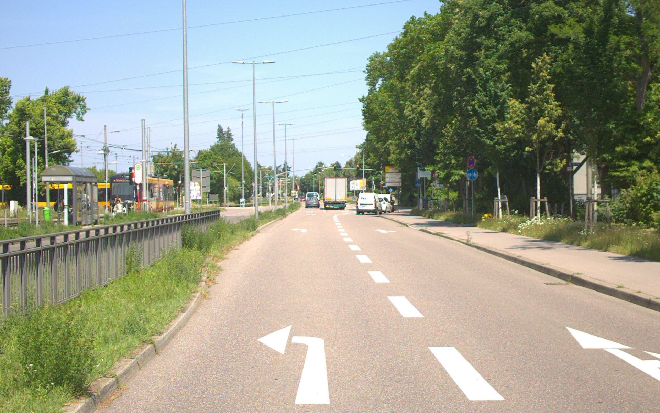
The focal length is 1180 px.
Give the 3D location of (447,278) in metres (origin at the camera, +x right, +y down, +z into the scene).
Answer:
(2.22, 1.42, 21.97)

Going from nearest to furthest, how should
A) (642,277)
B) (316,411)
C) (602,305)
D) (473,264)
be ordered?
(316,411), (602,305), (642,277), (473,264)

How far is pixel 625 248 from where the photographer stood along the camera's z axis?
1106 inches

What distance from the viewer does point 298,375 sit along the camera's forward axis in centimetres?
999

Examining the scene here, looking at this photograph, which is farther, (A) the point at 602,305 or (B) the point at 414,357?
(A) the point at 602,305

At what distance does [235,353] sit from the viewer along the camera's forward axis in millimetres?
11404

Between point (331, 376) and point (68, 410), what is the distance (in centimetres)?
288

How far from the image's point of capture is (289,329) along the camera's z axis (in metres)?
13.4

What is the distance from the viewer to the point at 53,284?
1335cm

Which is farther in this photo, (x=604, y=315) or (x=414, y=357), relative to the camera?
(x=604, y=315)

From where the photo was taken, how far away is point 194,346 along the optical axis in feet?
39.2

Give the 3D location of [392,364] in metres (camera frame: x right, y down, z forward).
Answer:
(0.59, 1.46, 10.72)

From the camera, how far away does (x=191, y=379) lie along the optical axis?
32.4 ft

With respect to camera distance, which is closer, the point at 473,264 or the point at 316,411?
the point at 316,411

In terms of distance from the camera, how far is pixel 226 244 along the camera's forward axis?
29.6 metres

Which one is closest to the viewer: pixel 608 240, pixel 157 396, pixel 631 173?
pixel 157 396

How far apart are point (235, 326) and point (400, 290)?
584 centimetres

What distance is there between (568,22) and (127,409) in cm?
4766

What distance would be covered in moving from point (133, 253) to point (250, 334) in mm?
6418

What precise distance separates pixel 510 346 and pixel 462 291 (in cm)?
729

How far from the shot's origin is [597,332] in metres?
13.3

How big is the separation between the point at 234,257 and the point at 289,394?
1893cm

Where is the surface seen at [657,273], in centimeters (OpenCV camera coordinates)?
(587, 126, 2097)
